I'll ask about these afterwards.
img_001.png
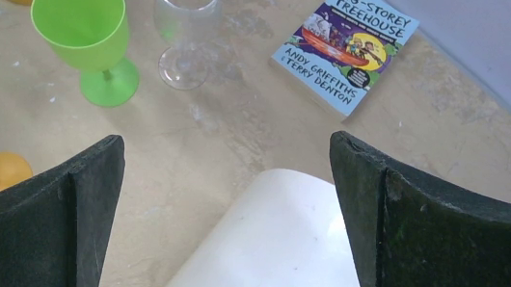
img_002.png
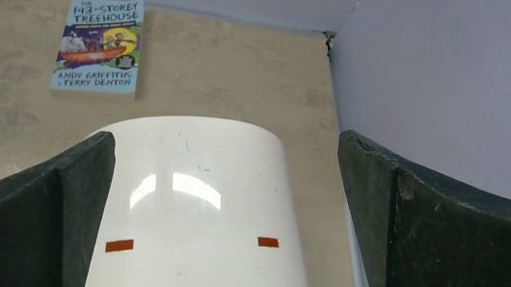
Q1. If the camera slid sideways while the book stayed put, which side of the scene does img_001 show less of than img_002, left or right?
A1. right

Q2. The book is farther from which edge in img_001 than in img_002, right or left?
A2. left

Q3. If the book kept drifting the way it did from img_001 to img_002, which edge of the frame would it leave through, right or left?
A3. left

